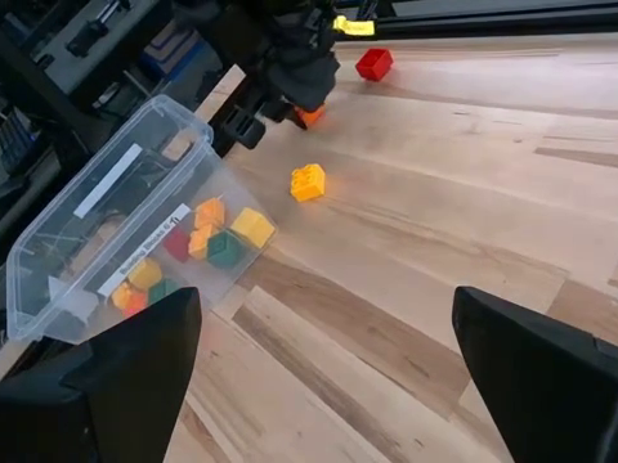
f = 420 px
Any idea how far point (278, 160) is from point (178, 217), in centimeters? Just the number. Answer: 21.1
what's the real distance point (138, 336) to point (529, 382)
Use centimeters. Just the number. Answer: 7.3
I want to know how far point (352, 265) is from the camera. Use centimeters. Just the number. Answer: 39.2
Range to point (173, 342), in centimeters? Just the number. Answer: 8.6
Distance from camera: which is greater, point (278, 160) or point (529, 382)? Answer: point (278, 160)
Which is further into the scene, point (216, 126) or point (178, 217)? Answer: point (216, 126)
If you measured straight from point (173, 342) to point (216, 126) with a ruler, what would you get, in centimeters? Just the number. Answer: 59.8
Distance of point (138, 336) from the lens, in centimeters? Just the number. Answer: 7.5
